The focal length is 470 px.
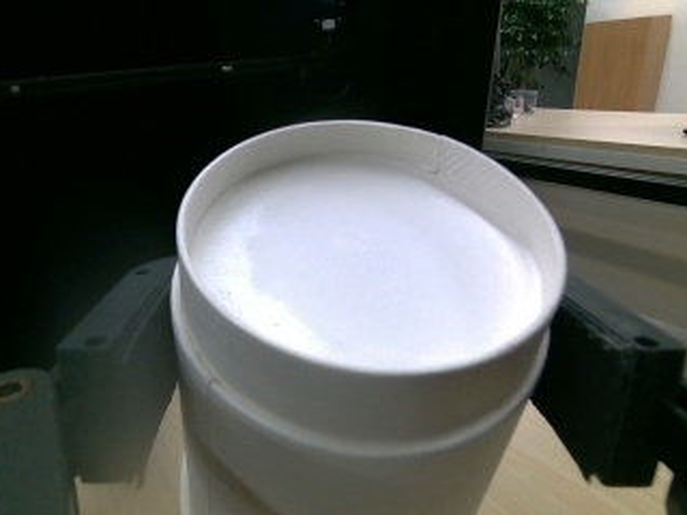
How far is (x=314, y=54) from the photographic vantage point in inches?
56.33

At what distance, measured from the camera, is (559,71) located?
4.164m

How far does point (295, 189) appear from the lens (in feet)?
0.304

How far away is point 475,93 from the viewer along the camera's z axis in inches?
47.44

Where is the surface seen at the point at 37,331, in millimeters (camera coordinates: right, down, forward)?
(-794, 193, 1140)

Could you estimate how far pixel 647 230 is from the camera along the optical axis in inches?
53.88

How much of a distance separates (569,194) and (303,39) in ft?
3.111

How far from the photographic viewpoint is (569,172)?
109.6 cm

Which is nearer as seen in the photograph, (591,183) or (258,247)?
(258,247)

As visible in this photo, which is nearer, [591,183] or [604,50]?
[591,183]

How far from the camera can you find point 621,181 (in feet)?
3.322

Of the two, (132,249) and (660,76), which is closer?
(132,249)

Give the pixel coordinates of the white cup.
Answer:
[363,267]

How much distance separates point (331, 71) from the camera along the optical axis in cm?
149.1

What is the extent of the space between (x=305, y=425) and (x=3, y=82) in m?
1.220

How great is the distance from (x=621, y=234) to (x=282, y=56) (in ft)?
3.670

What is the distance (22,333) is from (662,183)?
148.2cm

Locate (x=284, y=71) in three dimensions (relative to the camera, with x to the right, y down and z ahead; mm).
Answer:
(-179, -556, 1383)
